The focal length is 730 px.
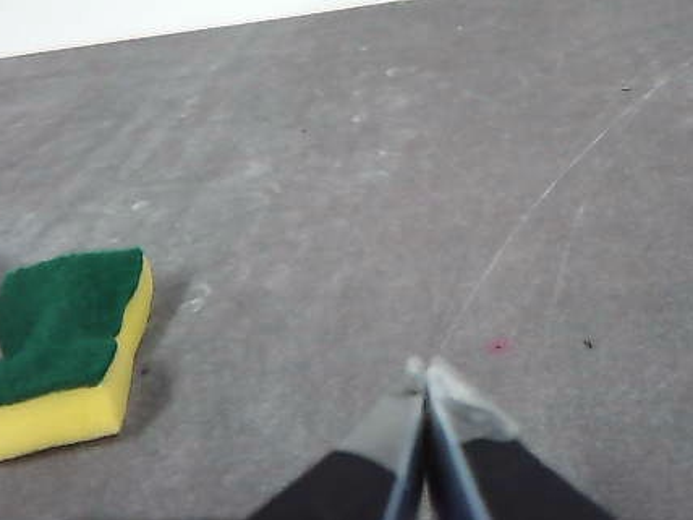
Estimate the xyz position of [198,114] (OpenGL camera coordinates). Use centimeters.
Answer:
(-11.5, 11.5, -58.7)

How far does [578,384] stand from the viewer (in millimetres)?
277

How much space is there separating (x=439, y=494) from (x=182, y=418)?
22.1 centimetres

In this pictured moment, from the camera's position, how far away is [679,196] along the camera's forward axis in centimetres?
36.1

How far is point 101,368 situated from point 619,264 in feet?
0.743

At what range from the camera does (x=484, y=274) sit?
344 mm

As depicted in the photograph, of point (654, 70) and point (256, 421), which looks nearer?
point (256, 421)

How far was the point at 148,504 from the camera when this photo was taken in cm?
28.0

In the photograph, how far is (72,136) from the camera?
1.966 feet

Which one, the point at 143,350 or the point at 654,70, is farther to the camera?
the point at 654,70

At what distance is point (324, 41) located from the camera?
0.678m

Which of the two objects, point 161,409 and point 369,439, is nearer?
point 369,439

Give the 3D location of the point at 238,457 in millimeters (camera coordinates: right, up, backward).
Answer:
(-41, -76, -288)

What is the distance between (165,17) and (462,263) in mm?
561

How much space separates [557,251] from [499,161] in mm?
102

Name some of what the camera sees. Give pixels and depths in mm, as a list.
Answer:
- sponge [54,350]: 308 mm

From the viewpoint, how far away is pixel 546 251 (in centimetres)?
34.7

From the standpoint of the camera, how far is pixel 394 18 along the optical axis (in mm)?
695
